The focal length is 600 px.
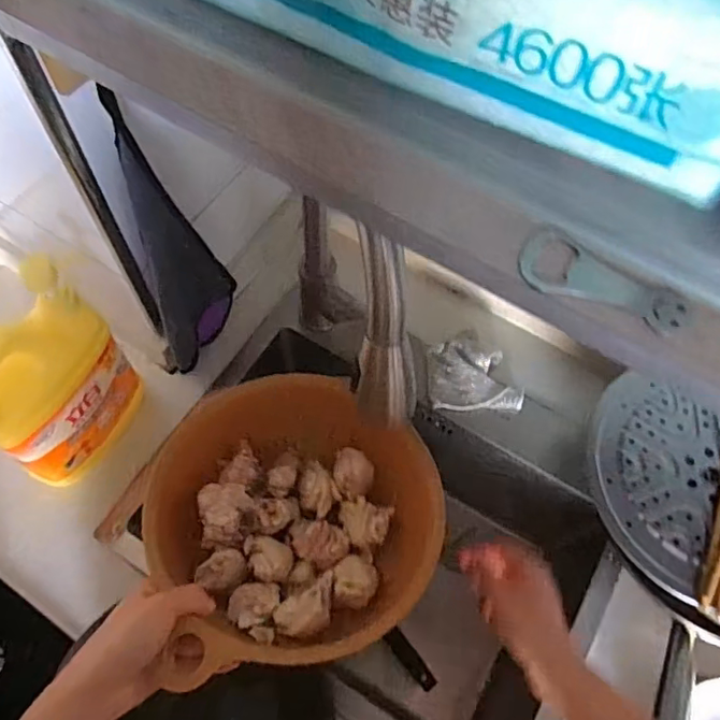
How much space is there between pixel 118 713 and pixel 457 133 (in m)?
0.405

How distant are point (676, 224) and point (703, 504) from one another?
410 millimetres

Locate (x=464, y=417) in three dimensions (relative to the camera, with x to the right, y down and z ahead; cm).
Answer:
(12.7, 6.9, 72.5)

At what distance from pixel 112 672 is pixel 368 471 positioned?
0.257 meters

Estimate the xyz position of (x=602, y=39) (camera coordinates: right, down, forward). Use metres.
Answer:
(0.088, -0.117, 0.219)

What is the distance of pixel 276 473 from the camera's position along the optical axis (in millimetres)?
549

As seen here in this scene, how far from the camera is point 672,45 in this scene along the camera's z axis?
20.9cm

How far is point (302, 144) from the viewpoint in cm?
30.8

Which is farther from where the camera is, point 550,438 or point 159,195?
point 550,438

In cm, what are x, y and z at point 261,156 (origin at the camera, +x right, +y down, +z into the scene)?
(-5.0, -10.4, 30.6)

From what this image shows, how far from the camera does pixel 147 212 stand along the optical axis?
0.548 m

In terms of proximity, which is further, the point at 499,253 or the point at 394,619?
the point at 394,619

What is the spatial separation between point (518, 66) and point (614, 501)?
0.459 m

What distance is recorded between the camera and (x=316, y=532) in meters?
0.527

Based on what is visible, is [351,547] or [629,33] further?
[351,547]

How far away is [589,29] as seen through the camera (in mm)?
218

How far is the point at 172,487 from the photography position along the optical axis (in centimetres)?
48.8

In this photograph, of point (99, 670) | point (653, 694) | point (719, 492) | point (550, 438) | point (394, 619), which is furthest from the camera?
point (550, 438)

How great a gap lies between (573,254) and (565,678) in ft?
1.058

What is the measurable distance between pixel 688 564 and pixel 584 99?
1.570ft

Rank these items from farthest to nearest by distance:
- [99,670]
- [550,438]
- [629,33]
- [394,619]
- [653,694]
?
[550,438], [653,694], [394,619], [99,670], [629,33]

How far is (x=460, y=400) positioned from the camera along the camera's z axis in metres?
0.742

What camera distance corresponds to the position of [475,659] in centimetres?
86.5
